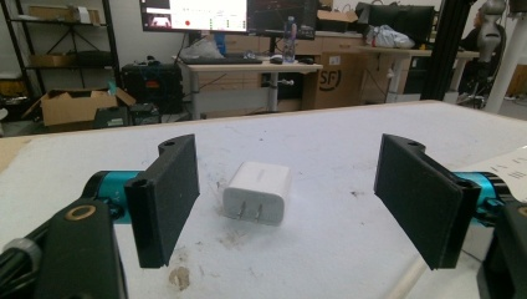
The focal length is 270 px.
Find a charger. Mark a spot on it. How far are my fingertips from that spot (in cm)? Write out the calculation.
Where the fingertips would meet: pixel (286, 167), depth ≈ 11.4 cm
Charger: pixel (256, 189), depth ≈ 19.9 cm
Ahead = object depth − fingertip depth = 19.9 − 11.4 = 8.5 cm
Right of the fingertips ≈ -1.5 cm
Down from the fingertips ≈ 2.2 cm
Total distance = √(ahead² + right² + down²) = √(8.5² + (-1.5)² + 2.2²) = 8.9 cm
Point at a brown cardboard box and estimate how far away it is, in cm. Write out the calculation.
Pixel: (333, 84)
Opposite edges: (305, 80), (363, 80)
Apparent span = 363 − 305 = 58 px
True span ≈ 61.8 cm
Depth = focal length × true span ÷ apparent span = 270 × 61.8 ÷ 58 = 287.7 cm
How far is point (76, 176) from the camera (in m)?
0.262
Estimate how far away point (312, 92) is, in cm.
273.4
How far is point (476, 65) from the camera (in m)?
2.694
